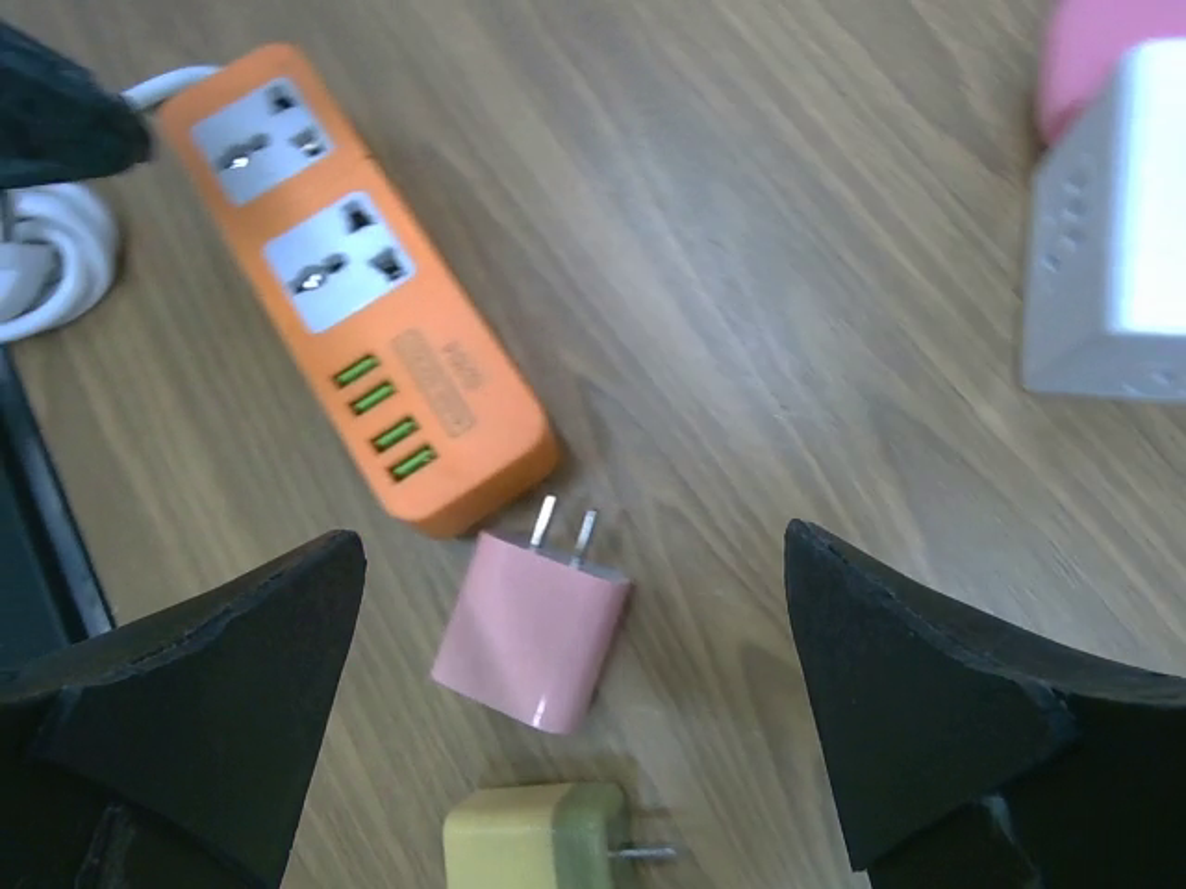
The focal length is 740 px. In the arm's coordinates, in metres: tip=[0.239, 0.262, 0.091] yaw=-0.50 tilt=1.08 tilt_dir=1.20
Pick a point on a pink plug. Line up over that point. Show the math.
Pink plug: at (529, 634)
Going straight down, the gripper lands at: (632, 558)
Offset right in the picture ~ -0.023 m
Offset up in the picture ~ -0.021 m
Picture right, in the arm's axes = (cos(yaw), sin(yaw)) = (cos(-0.50), sin(-0.50)) = (0.878, -0.479)
Picture up, in the arm's axes = (-sin(yaw), cos(yaw)) = (0.479, 0.878)
Move = offset right * picture right + offset up * picture up = -0.023 * (0.878, -0.479) + (-0.021) * (0.479, 0.878) = (-0.030, -0.007) m
Goal = tip + move = (0.239, 0.262) + (-0.030, -0.007) = (0.209, 0.255) m
Length of the move = sqrt((-0.030)**2 + (-0.007)**2) = 0.031 m
Lined up before the move (within 0.02 m)? 0.031 >= 0.02, so no
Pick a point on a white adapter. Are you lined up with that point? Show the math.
White adapter: at (1105, 278)
Going straight down, the gripper lands at: (632, 558)
Offset right in the picture ~ 0.105 m
Offset up in the picture ~ 0.048 m
Picture right, in the arm's axes = (cos(yaw), sin(yaw)) = (cos(-0.50), sin(-0.50)) = (0.878, -0.479)
Picture up, in the arm's axes = (-sin(yaw), cos(yaw)) = (0.479, 0.878)
Move = offset right * picture right + offset up * picture up = 0.105 * (0.878, -0.479) + 0.048 * (0.479, 0.878) = (0.115, -0.008) m
Goal = tip + move = (0.239, 0.262) + (0.115, -0.008) = (0.354, 0.254) m
Length of the move = sqrt(0.115**2 + (-0.008)**2) = 0.115 m
Lined up (within 0.02 m)? 0.115 >= 0.02, so no
